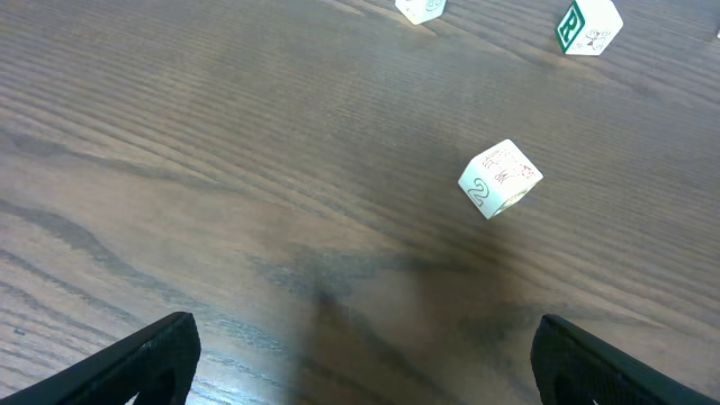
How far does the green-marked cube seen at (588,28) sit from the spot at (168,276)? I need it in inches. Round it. 13
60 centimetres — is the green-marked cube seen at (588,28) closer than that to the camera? yes
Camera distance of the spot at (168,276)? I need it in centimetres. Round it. 19
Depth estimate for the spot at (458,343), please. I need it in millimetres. 191
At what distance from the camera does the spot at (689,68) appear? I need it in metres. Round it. 0.30
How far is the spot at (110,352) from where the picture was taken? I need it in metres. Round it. 0.07
